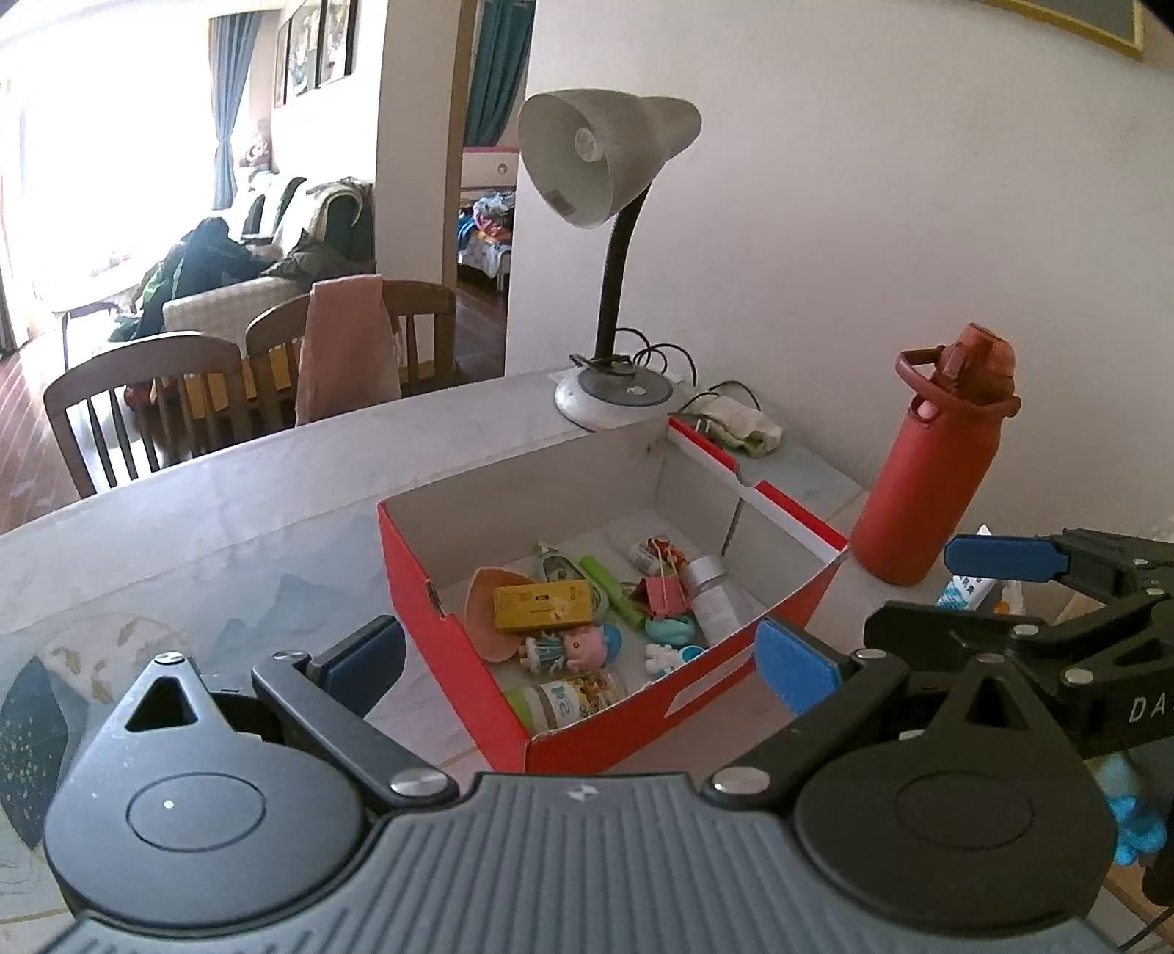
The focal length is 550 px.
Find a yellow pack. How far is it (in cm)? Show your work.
Pixel: (541, 606)
Opposite edges: (493, 612), (597, 602)
Apparent size = √((597 - 493)² + (612 - 602)²) = 104 px
Physical size ≈ 7.4 cm
Depth = focal length · physical size / apparent size = 550 · 7.4 / 104 = 39.1 cm
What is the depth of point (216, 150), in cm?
307.6
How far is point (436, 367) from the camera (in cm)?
115.3
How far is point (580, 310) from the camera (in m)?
1.055
